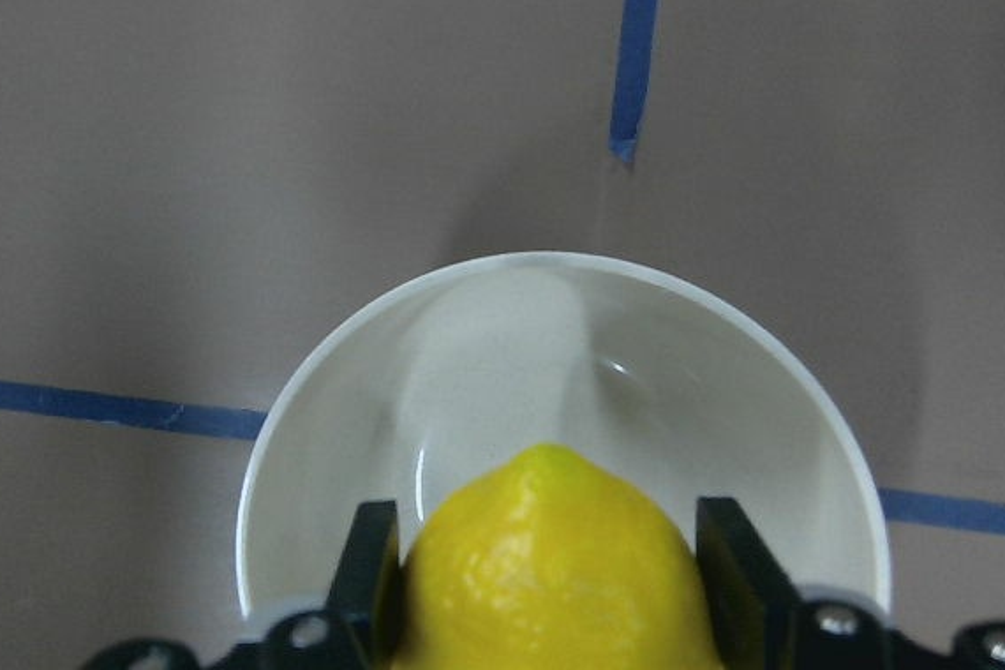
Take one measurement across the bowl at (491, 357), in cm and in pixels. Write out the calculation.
Real size ~ 14.4 cm
Opposite edges: (260, 435), (851, 430)
Size in the image = sqrt((851 - 260)**2 + (435 - 430)**2) = 591 px
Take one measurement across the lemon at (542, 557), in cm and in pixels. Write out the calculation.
Real size ~ 5.2 cm
Opposite edges: (408, 557), (692, 557)
Size in the image = 692 - 408 = 284 px
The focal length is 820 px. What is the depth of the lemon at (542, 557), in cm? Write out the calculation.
Depth = focal length * real size / size in the image = 820 * 5.2 / 284 = 15.0 cm
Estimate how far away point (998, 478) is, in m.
0.245
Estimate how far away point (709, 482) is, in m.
0.248
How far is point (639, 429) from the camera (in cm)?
25.6
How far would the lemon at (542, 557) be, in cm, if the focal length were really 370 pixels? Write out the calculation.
Depth = focal length * real size / size in the image = 370 * 5.2 / 284 = 6.8 cm
